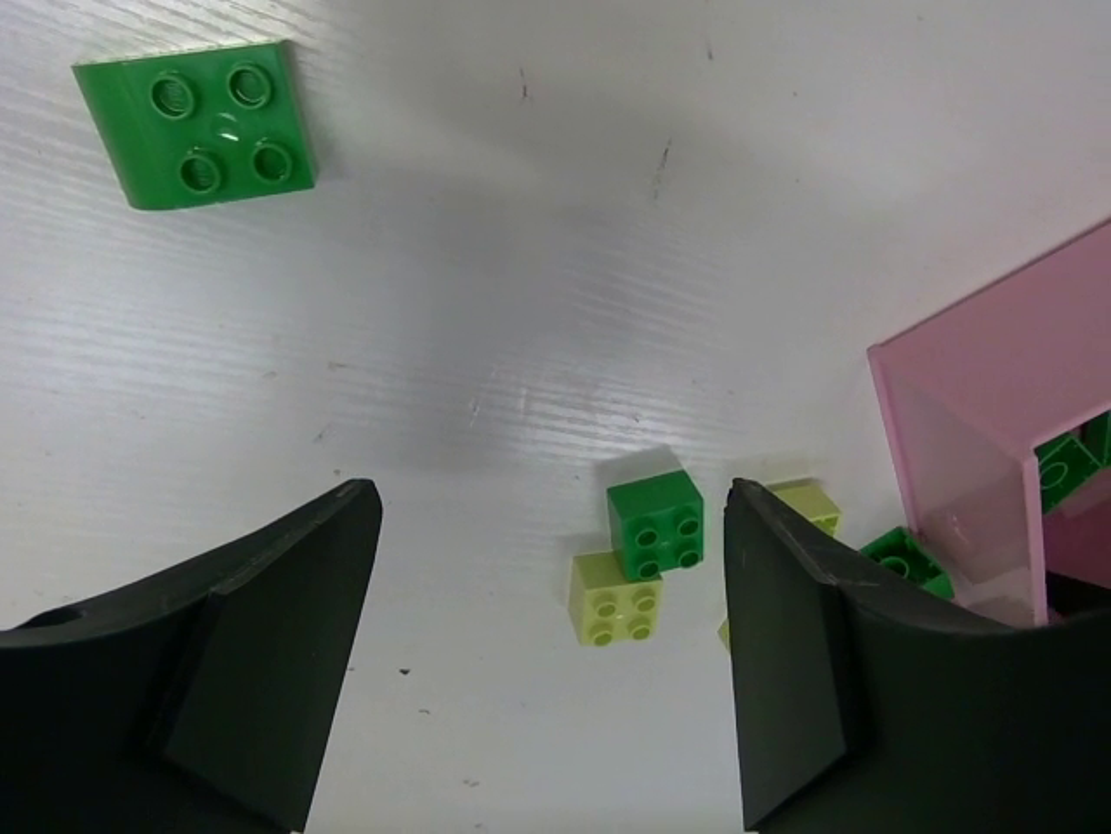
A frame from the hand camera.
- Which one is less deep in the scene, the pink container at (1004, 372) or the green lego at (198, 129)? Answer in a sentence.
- Of the pink container at (1004, 372) and the green lego at (198, 129), the lower depth value goes to the green lego.
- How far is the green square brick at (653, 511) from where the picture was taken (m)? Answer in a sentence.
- The depth of the green square brick at (653, 511) is 0.244 m.
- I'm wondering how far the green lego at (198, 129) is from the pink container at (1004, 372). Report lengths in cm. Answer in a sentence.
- The distance separating the pink container at (1004, 372) and the green lego at (198, 129) is roughly 23.8 cm.
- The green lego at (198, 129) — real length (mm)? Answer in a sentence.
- From one end to the other, the green lego at (198, 129) is roughly 46 mm.
